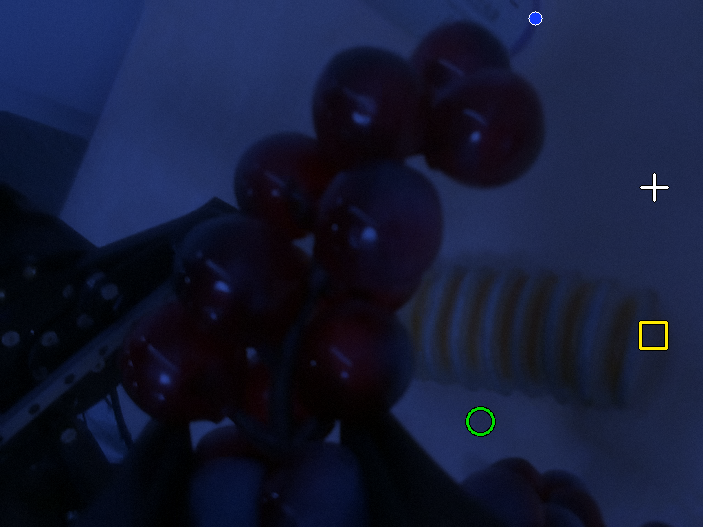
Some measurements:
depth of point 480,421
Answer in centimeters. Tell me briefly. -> Roughly 31.1 cm from the viewpoint.
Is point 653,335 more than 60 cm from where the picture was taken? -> nope
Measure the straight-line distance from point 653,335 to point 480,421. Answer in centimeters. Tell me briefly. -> It's about 9.6 cm.
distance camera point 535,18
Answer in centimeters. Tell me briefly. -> Roughly 27.2 cm.
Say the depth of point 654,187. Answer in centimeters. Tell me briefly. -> Its depth is about 24.8 cm.
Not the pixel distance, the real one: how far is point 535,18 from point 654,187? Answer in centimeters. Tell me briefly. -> Estimated: 8.3 cm.
